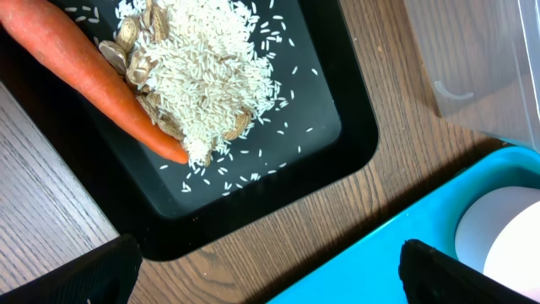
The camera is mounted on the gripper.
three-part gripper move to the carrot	left 126 mm, then up 71 mm, then forward 90 mm
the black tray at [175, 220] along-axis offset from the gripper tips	103 mm
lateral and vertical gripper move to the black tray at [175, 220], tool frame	left 77 mm, then down 74 mm
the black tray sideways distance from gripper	left 77 mm
